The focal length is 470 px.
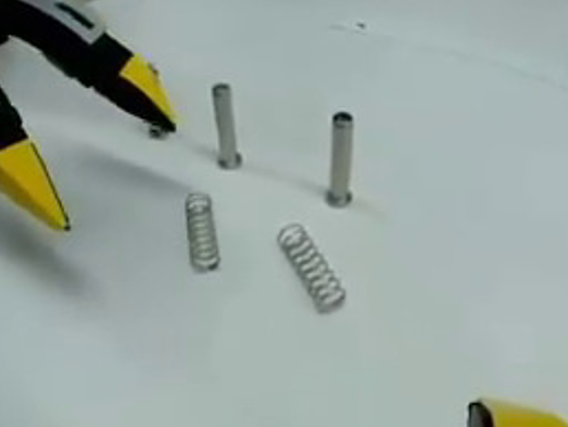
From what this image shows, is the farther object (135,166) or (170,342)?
(135,166)

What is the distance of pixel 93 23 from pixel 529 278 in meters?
0.286

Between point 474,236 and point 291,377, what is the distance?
139 millimetres

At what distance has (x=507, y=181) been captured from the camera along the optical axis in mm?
299

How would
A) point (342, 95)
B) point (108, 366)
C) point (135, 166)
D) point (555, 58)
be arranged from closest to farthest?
1. point (108, 366)
2. point (135, 166)
3. point (342, 95)
4. point (555, 58)

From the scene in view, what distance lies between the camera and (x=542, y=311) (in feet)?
0.717

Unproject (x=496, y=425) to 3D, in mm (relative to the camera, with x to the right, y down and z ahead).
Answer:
(52, 49, 94)

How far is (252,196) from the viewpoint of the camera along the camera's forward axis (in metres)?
0.292

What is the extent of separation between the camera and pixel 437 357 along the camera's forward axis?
204 mm

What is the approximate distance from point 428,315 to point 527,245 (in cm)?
8.8

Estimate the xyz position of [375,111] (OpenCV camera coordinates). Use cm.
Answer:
(7.6, -8.2, 36.9)

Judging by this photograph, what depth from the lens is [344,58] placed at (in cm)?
45.2

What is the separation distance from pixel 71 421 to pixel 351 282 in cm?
15.3

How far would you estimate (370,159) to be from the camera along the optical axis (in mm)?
320

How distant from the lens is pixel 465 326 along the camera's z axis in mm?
216

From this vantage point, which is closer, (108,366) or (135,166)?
(108,366)

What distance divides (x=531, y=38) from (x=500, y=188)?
1.147 feet

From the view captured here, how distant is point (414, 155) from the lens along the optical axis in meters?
0.323

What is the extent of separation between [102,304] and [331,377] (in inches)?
4.85

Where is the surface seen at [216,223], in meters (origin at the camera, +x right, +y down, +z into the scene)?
(-0.040, 0.006, 0.276)

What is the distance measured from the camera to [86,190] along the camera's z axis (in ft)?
0.995

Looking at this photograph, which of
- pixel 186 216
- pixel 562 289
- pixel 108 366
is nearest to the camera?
pixel 108 366

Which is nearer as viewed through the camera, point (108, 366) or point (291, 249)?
point (108, 366)
